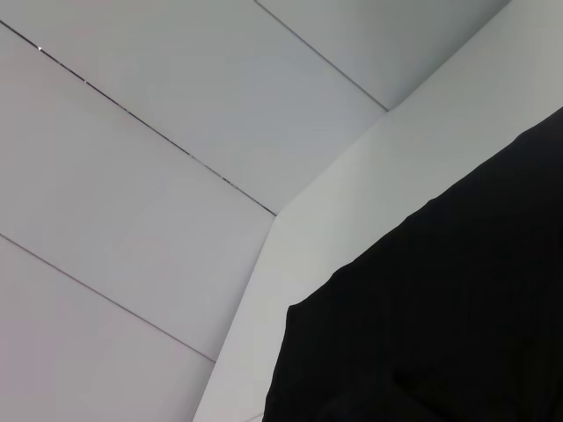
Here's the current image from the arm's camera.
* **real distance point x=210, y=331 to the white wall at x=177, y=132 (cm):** 41.2
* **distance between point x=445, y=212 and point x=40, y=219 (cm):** 72.7
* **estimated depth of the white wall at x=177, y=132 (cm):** 110.1
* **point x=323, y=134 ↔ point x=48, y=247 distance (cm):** 55.5
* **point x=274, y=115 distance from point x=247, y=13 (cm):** 20.1
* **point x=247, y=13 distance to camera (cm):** 93.2
